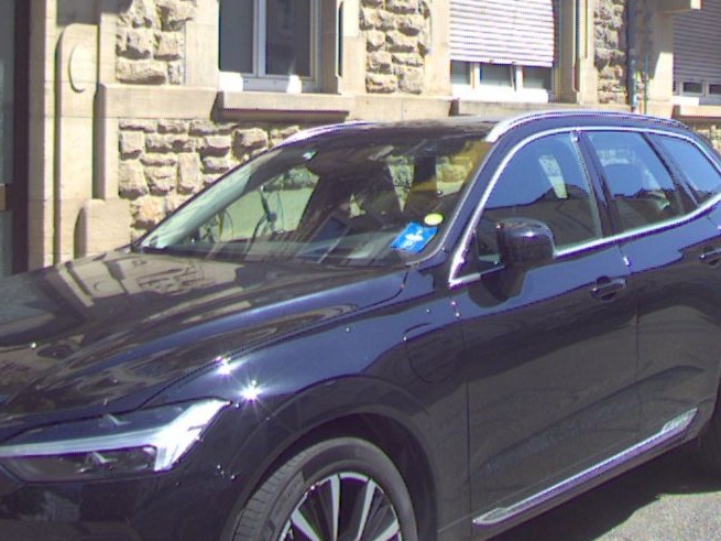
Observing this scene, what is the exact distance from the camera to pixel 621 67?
1250cm

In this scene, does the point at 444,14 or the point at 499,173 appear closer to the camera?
the point at 499,173

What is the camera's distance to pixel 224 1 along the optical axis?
29.1 feet

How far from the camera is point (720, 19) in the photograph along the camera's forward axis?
48.2 feet

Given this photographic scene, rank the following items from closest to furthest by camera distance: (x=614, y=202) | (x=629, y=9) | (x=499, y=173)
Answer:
(x=499, y=173), (x=614, y=202), (x=629, y=9)

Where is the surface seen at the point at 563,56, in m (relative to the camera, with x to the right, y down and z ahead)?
(2.20, -2.24, 11.94)

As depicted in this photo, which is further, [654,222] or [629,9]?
[629,9]

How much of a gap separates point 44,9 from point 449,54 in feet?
14.0

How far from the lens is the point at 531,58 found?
37.8 ft

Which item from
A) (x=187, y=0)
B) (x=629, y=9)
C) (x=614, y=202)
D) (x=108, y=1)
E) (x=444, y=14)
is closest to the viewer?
(x=614, y=202)

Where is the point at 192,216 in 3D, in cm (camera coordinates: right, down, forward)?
(-72, -22, 462)

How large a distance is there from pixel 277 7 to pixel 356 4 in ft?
2.29

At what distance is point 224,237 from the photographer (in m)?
4.40

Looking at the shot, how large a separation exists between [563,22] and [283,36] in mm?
3945

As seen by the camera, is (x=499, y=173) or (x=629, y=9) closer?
(x=499, y=173)

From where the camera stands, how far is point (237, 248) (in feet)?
14.4

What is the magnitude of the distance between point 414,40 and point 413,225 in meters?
6.34

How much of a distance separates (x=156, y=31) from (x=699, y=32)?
8.96 meters

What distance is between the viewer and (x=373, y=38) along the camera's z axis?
9293 mm

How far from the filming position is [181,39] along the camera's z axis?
774cm

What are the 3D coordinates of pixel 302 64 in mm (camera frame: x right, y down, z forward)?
(-508, -1717, 9359)

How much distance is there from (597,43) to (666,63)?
1.58 meters

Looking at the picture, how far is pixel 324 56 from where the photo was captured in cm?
919
